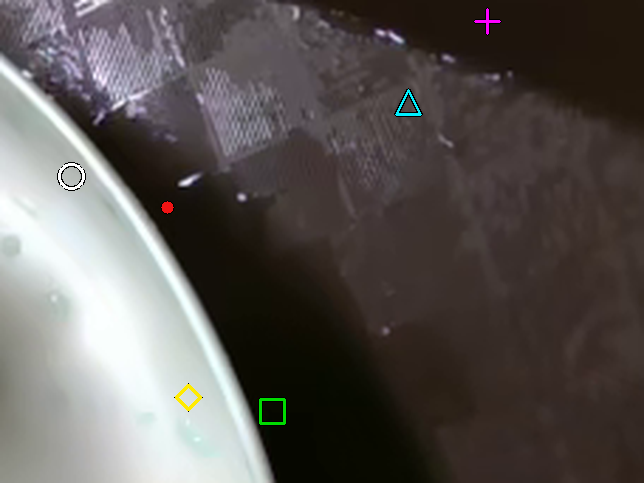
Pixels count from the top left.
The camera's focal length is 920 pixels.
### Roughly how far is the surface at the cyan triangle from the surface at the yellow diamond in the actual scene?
approx. 0.042 metres

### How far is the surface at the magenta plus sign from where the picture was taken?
approx. 0.104 metres

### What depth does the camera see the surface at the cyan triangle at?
approx. 0.106 metres

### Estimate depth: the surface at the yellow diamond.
approx. 0.104 metres

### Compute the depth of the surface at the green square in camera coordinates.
approx. 0.106 metres

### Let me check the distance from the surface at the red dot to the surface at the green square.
approx. 0.028 metres

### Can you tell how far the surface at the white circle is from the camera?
approx. 0.108 metres

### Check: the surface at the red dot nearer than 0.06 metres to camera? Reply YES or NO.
NO

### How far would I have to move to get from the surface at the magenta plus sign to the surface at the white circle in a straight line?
approx. 0.050 metres

